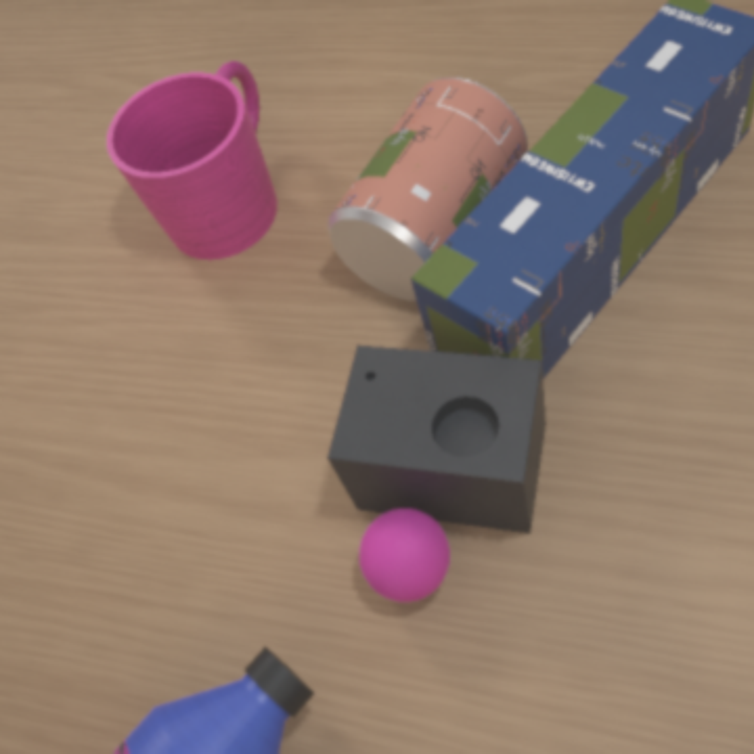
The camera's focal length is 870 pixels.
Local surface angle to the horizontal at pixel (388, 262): 90°
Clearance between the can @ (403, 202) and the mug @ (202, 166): 6 cm
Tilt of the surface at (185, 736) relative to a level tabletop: 32°
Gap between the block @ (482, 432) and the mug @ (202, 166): 15 cm
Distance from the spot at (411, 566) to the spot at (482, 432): 7 cm
